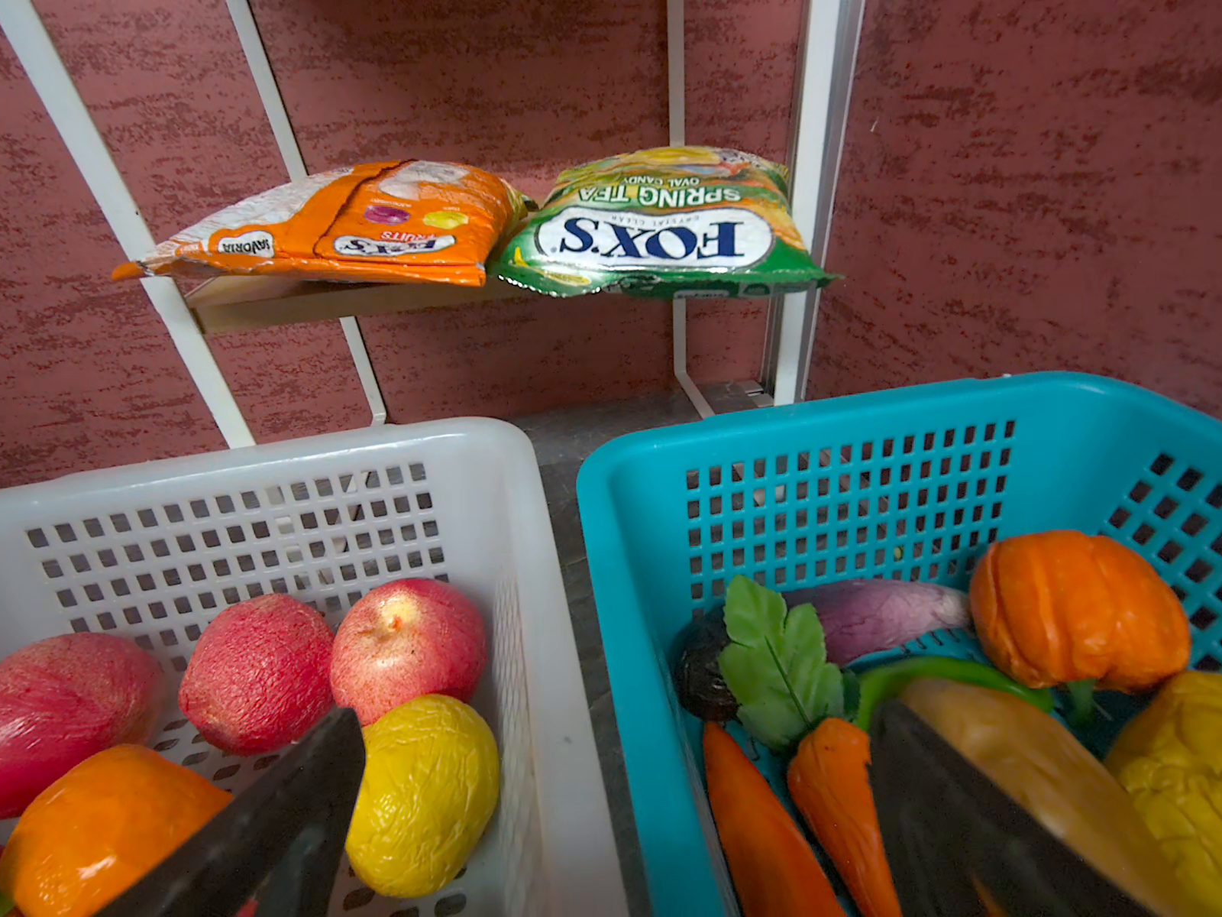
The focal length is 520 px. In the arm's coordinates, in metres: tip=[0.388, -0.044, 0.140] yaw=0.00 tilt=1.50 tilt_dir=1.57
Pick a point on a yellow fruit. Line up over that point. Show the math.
Yellow fruit: pixel (423, 793)
Going straight down, the gripper lands at: (615, 821)
Error right in the picture ~ -0.063 m
Error up in the picture ~ 0.031 m
Picture right, in the arm's axes = (cos(yaw), sin(yaw)) = (cos(0.00), sin(0.00)) = (1.000, 0.000)
Picture up, in the arm's axes = (-sin(yaw), cos(yaw)) = (0.000, 1.000)
Move = error right * picture right + error up * picture up = -0.063 * (1.000, 0.000) + 0.031 * (0.000, 1.000) = (-0.063, 0.031) m
Target = tip + move = (0.388, -0.044) + (-0.063, 0.031) = (0.325, -0.013) m
Length of the move = sqrt((-0.063)**2 + 0.031**2) = 0.070 m
Lined up before the move (within 0.02 m)? 0.070 >= 0.02, so no
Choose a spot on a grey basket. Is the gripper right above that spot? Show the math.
Grey basket: pixel (202, 476)
Going straight down, the gripper lands at: (615, 821)
Error right in the picture ~ -0.177 m
Error up in the picture ~ 0.133 m
Picture right, in the arm's axes = (cos(yaw), sin(yaw)) = (cos(0.00), sin(0.00)) = (1.000, 0.000)
Picture up, in the arm's axes = (-sin(yaw), cos(yaw)) = (0.000, 1.000)
Move = error right * picture right + error up * picture up = -0.177 * (1.000, 0.000) + 0.133 * (0.000, 1.000) = (-0.177, 0.133) m
Target = tip + move = (0.388, -0.044) + (-0.177, 0.133) = (0.211, 0.089) m
Length of the move = sqrt((-0.177)**2 + 0.133**2) = 0.221 m
Lined up (within 0.02 m)? 0.221 >= 0.02, so no
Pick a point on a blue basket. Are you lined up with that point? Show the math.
Blue basket: pixel (835, 421)
Going straight down, the gripper lands at: (615, 821)
Error right in the picture ~ 0.102 m
Error up in the picture ~ 0.148 m
Picture right, in the arm's axes = (cos(yaw), sin(yaw)) = (cos(0.00), sin(0.00)) = (1.000, 0.000)
Picture up, in the arm's axes = (-sin(yaw), cos(yaw)) = (0.000, 1.000)
Move = error right * picture right + error up * picture up = 0.102 * (1.000, 0.000) + 0.148 * (0.000, 1.000) = (0.102, 0.148) m
Target = tip + move = (0.388, -0.044) + (0.102, 0.148) = (0.490, 0.104) m
Length of the move = sqrt(0.102**2 + 0.148**2) = 0.180 m
Lined up (within 0.02 m)? 0.180 >= 0.02, so no
